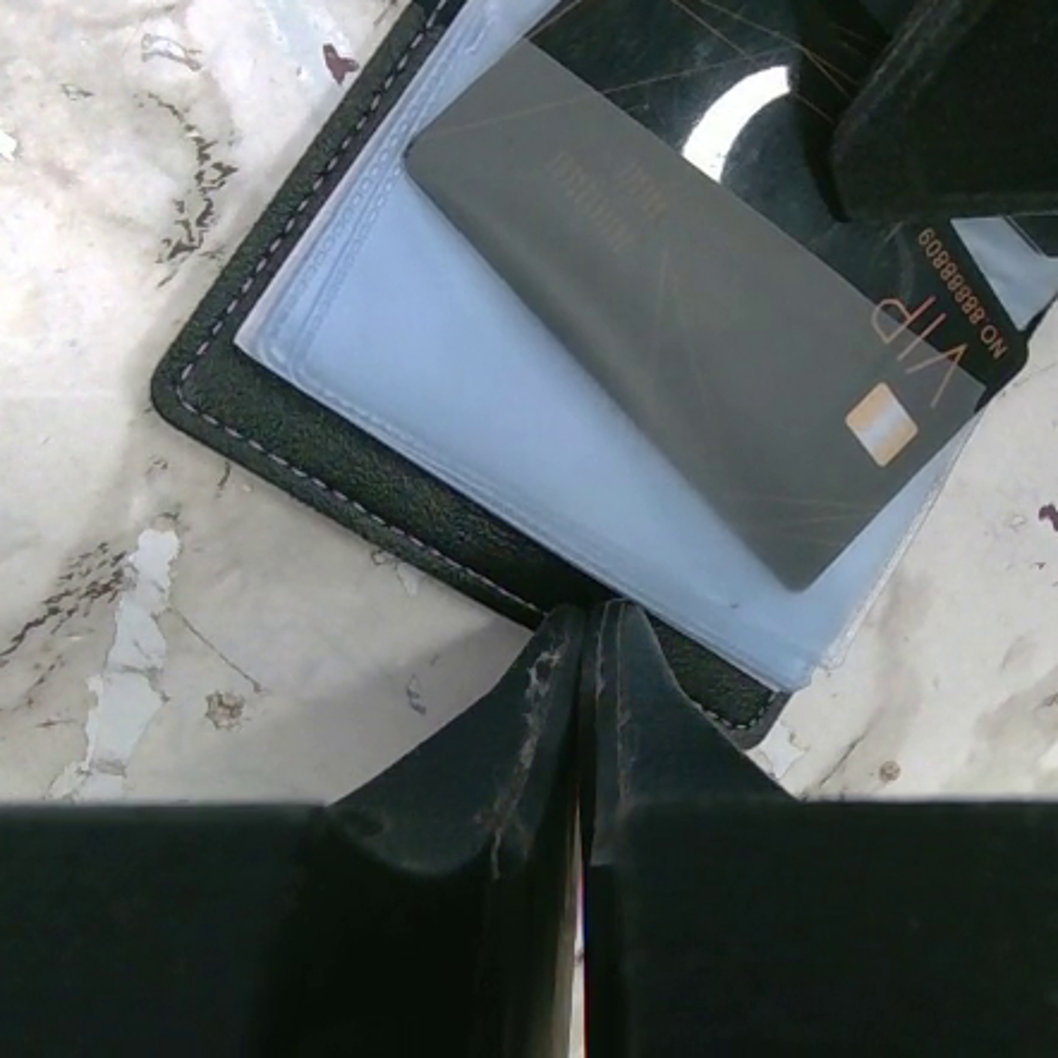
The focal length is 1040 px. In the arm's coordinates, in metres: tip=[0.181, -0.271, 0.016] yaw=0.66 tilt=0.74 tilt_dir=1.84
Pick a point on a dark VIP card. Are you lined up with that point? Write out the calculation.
Dark VIP card: pixel (795, 338)
Where the gripper would land, going straight down: (584, 615)
Offset right in the picture ~ 0.027 m
Offset up in the picture ~ 0.041 m
Picture right, in the arm's axes = (cos(yaw), sin(yaw)) = (cos(0.66), sin(0.66)) = (0.790, 0.613)
Picture up, in the arm's axes = (-sin(yaw), cos(yaw)) = (-0.613, 0.790)
Move = offset right * picture right + offset up * picture up = 0.027 * (0.790, 0.613) + 0.041 * (-0.613, 0.790) = (-0.004, 0.049) m
Goal = tip + move = (0.181, -0.271) + (-0.004, 0.049) = (0.177, -0.222) m
Distance to move = sqrt((-0.004)**2 + 0.049**2) = 0.049 m
Lined up (within 0.02 m)? 0.049 >= 0.02, so no
